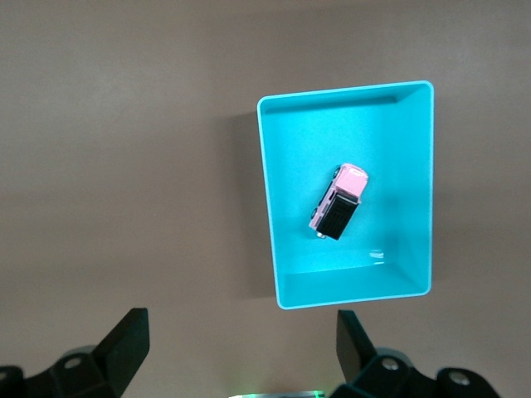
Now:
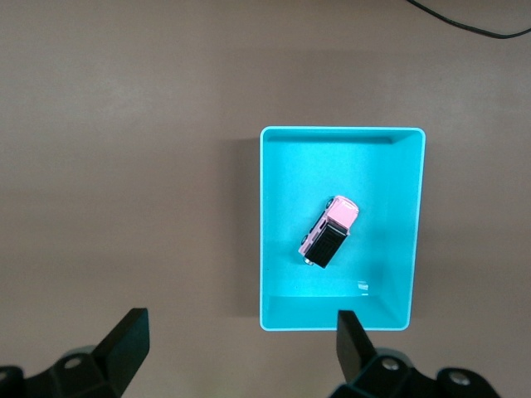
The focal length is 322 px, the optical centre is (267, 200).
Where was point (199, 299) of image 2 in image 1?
[213, 285]
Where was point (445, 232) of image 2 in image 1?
[460, 190]
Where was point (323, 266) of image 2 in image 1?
[337, 238]
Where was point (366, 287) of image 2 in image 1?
[381, 255]
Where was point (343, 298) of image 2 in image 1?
[359, 269]
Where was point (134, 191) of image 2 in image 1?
[133, 182]
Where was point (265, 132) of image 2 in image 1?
[262, 103]
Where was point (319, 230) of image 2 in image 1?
[328, 202]
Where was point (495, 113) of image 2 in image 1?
[506, 56]
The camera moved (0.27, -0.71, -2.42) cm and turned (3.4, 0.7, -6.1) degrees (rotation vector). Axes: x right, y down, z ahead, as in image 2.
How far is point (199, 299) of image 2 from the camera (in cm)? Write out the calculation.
In image 1: (213, 285)
Lens distortion: small
Without the rotation = (213, 285) rotated by (-3.4, -0.7, 6.1) degrees = (198, 299)
Parallax in x = 198 - 199 = -1 px, too small to triangulate
Estimated depth ≈ 61.1 cm
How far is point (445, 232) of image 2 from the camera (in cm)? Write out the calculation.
In image 1: (460, 190)
Lens distortion: small
Without the rotation = (460, 190) rotated by (-3.4, -0.7, 6.1) degrees = (454, 229)
Parallax in x = 454 - 445 = 9 px, too small to triangulate
Estimated depth ≈ 59.5 cm
